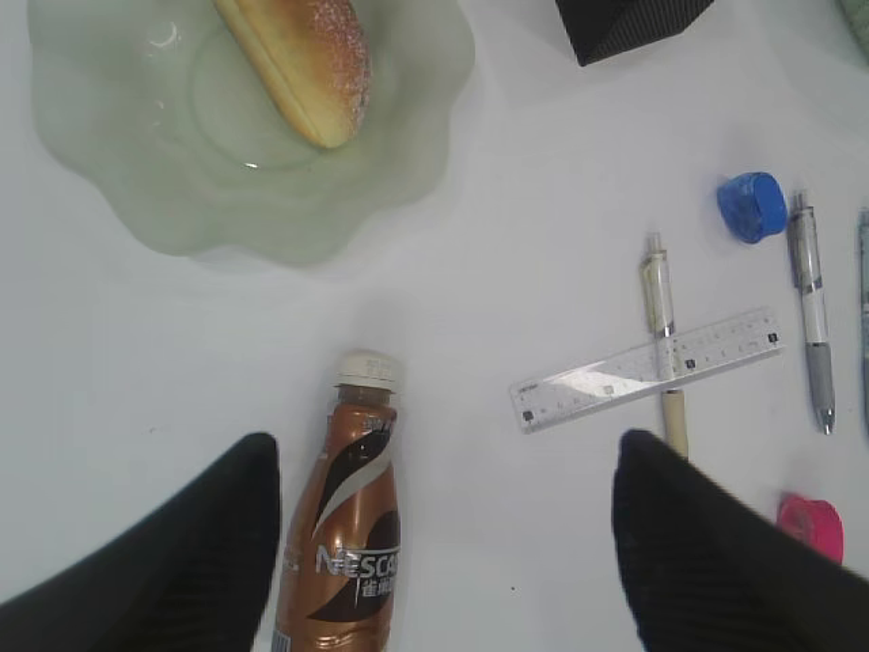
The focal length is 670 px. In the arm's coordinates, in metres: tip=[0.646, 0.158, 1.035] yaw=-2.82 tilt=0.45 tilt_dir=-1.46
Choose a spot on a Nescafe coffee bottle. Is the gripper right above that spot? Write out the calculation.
Nescafe coffee bottle: at (340, 569)
Going straight down, the gripper lands at: (396, 392)
Offset right in the picture ~ -0.027 m
Offset up in the picture ~ -0.083 m
Picture right, in the arm's axes = (cos(yaw), sin(yaw)) = (cos(-2.82), sin(-2.82)) = (-0.949, -0.316)
Picture up, in the arm's axes = (-sin(yaw), cos(yaw)) = (0.316, -0.949)
Move = offset right * picture right + offset up * picture up = -0.027 * (-0.949, -0.316) + (-0.083) * (0.316, -0.949) = (-0.001, 0.087) m
Target = tip + move = (0.646, 0.158) + (-0.001, 0.087) = (0.645, 0.245) m
Distance to move = sqrt((-0.001)**2 + 0.087**2) = 0.087 m
Lined up (within 0.02 m)? 0.087 >= 0.02, so no
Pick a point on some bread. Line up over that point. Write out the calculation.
Bread: at (306, 46)
Going straight down, the gripper lands at: (396, 392)
Offset right in the picture ~ -0.048 m
Offset up in the picture ~ 0.173 m
Picture right, in the arm's axes = (cos(yaw), sin(yaw)) = (cos(-2.82), sin(-2.82)) = (-0.949, -0.316)
Picture up, in the arm's axes = (-sin(yaw), cos(yaw)) = (0.316, -0.949)
Move = offset right * picture right + offset up * picture up = -0.048 * (-0.949, -0.316) + 0.173 * (0.316, -0.949) = (0.100, -0.149) m
Target = tip + move = (0.646, 0.158) + (0.100, -0.149) = (0.746, 0.009) m
Distance to move = sqrt(0.100**2 + (-0.149)**2) = 0.179 m
Lined up before moving (within 0.02 m)? 0.179 >= 0.02, so no
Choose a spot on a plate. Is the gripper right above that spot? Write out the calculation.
Plate: at (152, 105)
Going straight down, the gripper lands at: (396, 392)
Offset right in the picture ~ -0.135 m
Offset up in the picture ~ 0.157 m
Picture right, in the arm's axes = (cos(yaw), sin(yaw)) = (cos(-2.82), sin(-2.82)) = (-0.949, -0.316)
Picture up, in the arm's axes = (-sin(yaw), cos(yaw)) = (0.316, -0.949)
Move = offset right * picture right + offset up * picture up = -0.135 * (-0.949, -0.316) + 0.157 * (0.316, -0.949) = (0.178, -0.106) m
Target = tip + move = (0.646, 0.158) + (0.178, -0.106) = (0.824, 0.052) m
Distance to move = sqrt(0.178**2 + (-0.106)**2) = 0.207 m
Lined up (within 0.02 m)? 0.207 >= 0.02, so no
